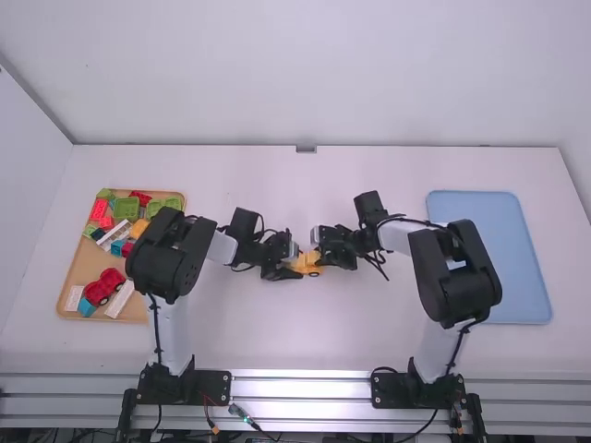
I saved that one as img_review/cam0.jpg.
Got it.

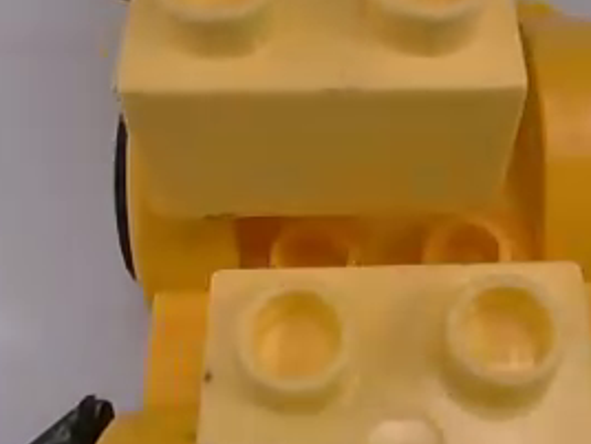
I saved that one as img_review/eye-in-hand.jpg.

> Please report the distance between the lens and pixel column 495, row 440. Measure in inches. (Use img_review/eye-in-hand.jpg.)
2.8 inches
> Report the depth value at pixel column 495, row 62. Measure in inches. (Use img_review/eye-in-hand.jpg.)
2.7 inches
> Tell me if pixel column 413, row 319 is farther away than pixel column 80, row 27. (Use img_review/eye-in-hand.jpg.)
no
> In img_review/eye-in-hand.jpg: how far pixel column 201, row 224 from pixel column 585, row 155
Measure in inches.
1.6 inches
